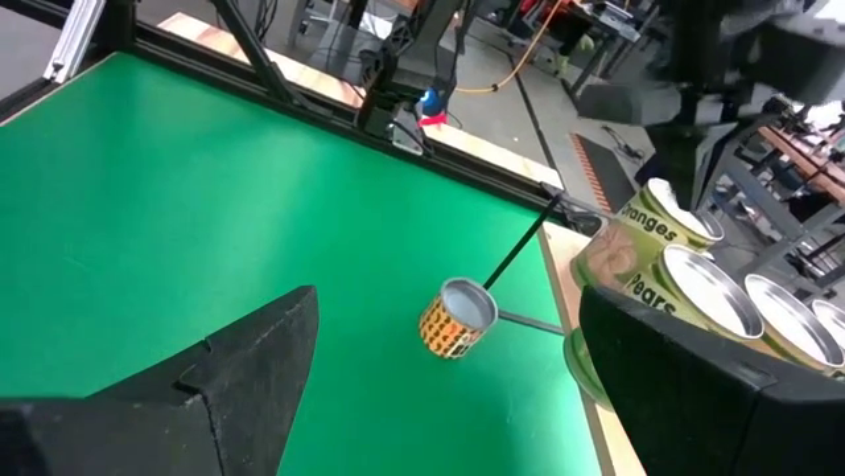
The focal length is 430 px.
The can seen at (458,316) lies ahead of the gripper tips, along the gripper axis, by 27.1 cm.
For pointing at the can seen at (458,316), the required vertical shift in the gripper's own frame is down.
